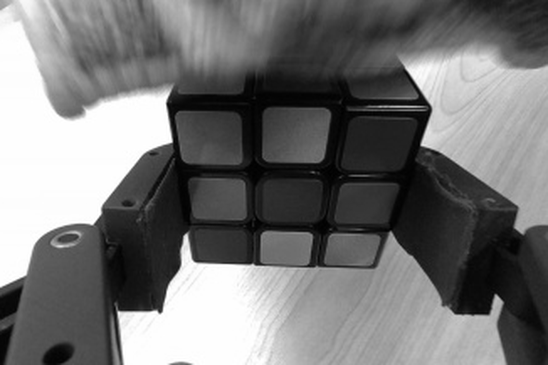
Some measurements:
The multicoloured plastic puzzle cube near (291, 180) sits nine centimetres from the camera.
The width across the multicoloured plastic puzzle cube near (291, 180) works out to five centimetres.
